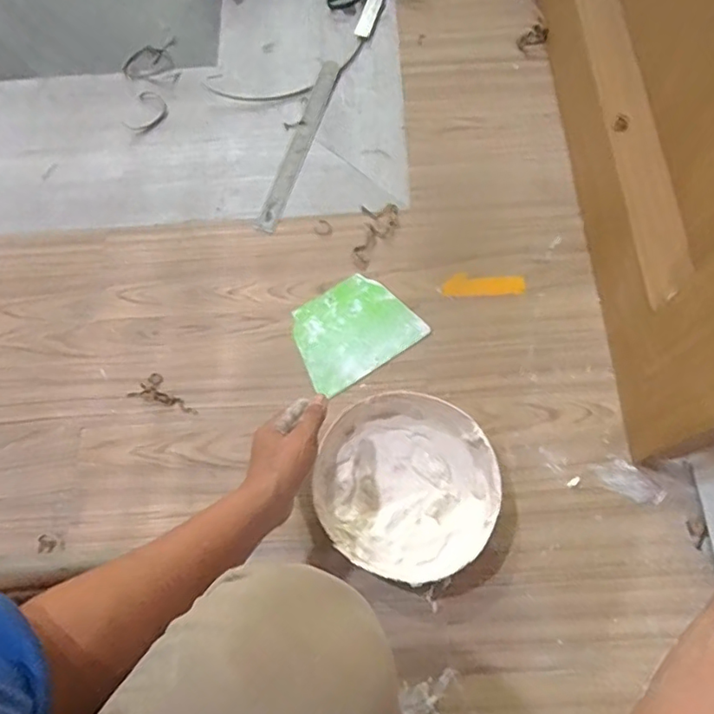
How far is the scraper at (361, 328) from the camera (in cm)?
75.1
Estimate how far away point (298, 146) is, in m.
0.855
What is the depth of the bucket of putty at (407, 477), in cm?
65.1
